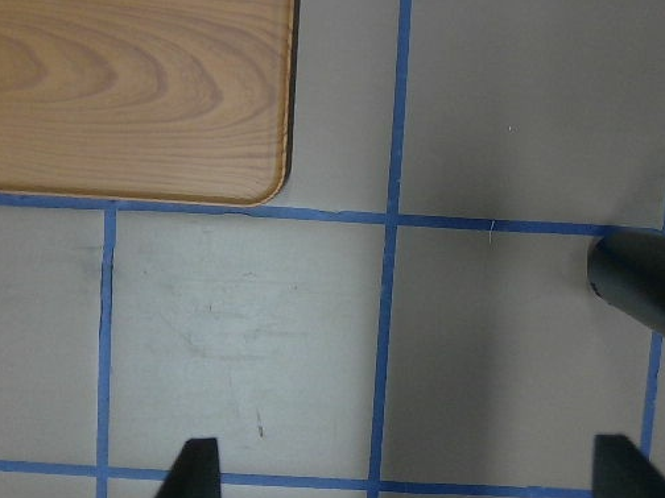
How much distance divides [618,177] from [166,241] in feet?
1.290

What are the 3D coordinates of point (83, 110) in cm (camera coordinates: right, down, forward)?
(-21.0, -11.8, 52.0)

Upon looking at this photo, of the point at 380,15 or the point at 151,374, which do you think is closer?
the point at 380,15

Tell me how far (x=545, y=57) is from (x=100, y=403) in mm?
489

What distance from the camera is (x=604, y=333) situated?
532mm

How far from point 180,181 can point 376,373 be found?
239 mm

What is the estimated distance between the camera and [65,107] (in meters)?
0.520

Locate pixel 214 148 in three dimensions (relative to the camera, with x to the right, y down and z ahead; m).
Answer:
(-0.100, -0.086, 0.521)

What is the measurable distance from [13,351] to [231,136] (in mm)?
268

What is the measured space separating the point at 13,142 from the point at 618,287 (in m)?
0.506

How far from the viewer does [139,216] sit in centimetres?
53.0

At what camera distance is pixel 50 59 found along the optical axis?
0.516 metres

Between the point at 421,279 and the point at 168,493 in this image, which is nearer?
the point at 168,493

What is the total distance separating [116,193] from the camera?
528 mm

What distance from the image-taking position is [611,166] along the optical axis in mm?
515

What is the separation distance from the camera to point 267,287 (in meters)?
0.535

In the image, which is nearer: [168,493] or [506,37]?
[168,493]

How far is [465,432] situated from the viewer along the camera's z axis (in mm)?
545

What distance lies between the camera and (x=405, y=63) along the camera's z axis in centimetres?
51.0

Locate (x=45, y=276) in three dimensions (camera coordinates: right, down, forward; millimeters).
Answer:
(-247, 23, 538)

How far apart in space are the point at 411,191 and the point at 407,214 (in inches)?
0.77
